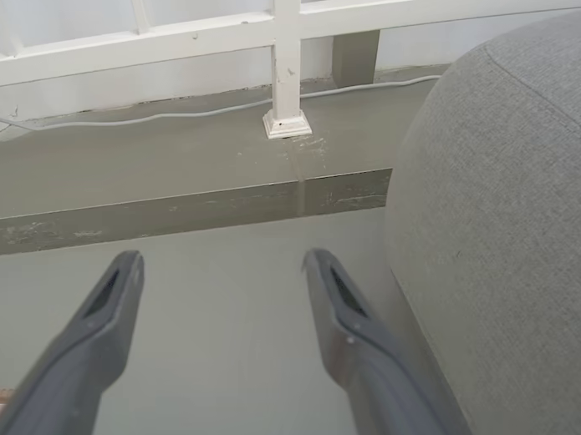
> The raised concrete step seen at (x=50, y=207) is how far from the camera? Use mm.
About 568 mm
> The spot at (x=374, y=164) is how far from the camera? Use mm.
About 636 mm
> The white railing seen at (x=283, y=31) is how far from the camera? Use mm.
About 597 mm
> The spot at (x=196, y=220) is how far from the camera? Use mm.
About 618 mm
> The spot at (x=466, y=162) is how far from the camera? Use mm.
About 306 mm
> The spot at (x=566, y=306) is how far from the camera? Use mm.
About 233 mm
